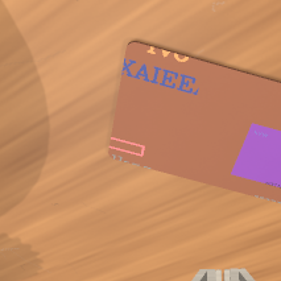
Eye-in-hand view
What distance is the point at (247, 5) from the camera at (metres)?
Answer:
It's 0.145 m away.
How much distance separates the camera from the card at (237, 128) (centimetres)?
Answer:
About 17.6 cm from the camera.
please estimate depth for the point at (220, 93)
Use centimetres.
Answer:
16.7 cm, roughly.
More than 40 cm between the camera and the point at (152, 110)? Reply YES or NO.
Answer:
NO
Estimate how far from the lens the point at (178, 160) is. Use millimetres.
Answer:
193 mm or so.
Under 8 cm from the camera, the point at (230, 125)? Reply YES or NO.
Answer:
NO
